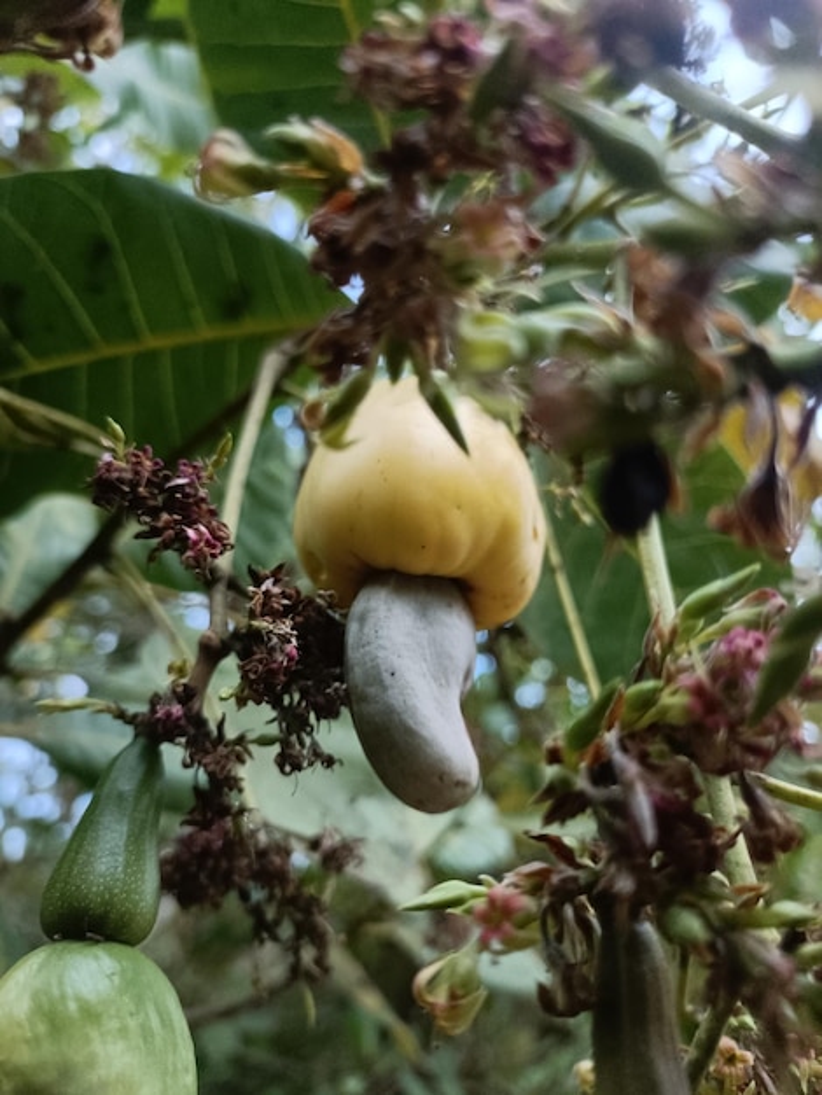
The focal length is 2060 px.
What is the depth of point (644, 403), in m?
0.218
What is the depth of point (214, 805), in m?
0.331
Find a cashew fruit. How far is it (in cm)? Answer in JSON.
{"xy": [420, 571], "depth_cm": 32.4}
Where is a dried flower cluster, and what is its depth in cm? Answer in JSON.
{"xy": [242, 842], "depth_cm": 34.9}
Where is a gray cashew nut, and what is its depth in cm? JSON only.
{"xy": [413, 686], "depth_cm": 30.3}
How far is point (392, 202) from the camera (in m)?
0.256
